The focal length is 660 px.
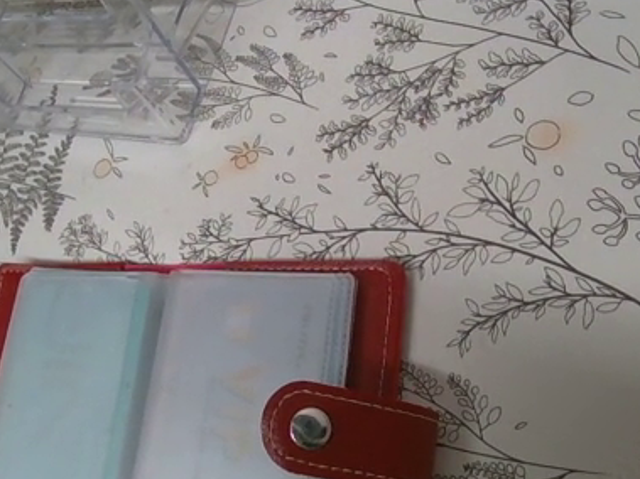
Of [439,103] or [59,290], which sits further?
[59,290]

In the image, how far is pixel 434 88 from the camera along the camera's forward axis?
203 millimetres

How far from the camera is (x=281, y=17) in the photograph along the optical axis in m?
0.240

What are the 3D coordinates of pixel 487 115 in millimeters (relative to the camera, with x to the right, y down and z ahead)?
(48, -35, 193)

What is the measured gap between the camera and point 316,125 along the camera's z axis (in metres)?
0.217

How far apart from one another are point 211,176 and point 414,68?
3.00 inches

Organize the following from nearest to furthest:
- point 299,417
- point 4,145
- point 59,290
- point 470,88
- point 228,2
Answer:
point 299,417
point 470,88
point 59,290
point 228,2
point 4,145

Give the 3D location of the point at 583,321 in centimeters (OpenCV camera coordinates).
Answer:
(6.5, 2.0, 16.3)

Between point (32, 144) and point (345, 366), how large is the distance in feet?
0.588

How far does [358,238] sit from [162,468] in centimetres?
8.8

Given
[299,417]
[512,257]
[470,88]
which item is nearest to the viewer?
[299,417]

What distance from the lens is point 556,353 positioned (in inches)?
6.40

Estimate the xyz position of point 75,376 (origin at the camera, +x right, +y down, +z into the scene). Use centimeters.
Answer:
(-8.0, 4.5, 21.0)

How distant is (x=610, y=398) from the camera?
154 mm

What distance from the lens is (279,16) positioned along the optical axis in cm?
24.0

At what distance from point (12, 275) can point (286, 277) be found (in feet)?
0.379

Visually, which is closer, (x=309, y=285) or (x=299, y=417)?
(x=299, y=417)

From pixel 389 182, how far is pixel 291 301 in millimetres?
46

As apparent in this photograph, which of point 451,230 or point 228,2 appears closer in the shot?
point 451,230

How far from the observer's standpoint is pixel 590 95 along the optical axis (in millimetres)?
182

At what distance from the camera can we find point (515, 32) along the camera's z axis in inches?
7.81

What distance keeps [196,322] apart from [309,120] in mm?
76

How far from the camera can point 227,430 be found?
0.593 ft
